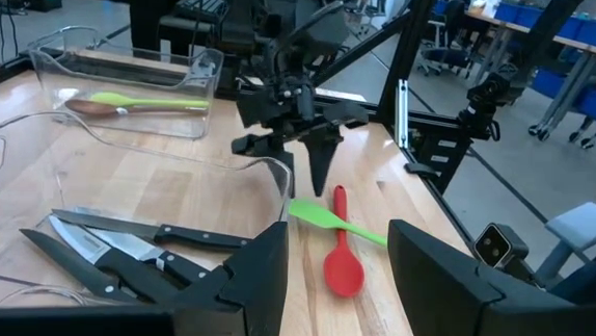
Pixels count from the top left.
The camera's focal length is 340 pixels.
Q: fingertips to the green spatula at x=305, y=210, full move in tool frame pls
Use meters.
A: left by 0.010 meters, down by 0.119 meters and forward by 0.256 meters
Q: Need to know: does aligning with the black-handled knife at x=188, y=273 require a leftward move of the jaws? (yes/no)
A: yes
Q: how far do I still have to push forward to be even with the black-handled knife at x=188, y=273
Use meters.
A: 0.146 meters
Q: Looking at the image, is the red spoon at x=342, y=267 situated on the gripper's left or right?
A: right
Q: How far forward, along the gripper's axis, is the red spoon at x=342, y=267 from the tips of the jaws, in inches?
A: 7.4 inches
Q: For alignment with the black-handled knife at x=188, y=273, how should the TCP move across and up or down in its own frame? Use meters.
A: left by 0.111 meters and down by 0.125 meters
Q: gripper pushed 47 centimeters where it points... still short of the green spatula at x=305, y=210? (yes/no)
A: no
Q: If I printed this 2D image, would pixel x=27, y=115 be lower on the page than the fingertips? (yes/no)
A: no
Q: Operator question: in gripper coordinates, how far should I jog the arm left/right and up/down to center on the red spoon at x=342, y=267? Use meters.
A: right by 0.026 meters and down by 0.148 meters
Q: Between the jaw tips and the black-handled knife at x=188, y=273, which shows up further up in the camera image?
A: the jaw tips
